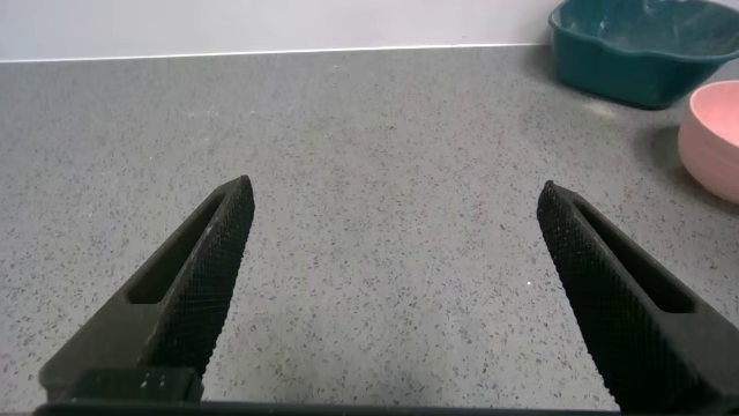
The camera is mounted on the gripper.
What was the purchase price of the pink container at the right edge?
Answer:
Cannot be determined from the photo
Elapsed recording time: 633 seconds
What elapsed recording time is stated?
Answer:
The stated elapsed recording time is 633 seconds.
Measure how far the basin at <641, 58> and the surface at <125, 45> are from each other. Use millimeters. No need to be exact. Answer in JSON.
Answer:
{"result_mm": 731}
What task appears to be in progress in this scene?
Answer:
No definite task is evident, although the gripper may be preparing to handle one of the containers.
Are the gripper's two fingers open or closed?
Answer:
Open
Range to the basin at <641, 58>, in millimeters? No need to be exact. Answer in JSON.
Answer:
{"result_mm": 416}
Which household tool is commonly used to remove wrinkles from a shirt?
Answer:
A clothes iron
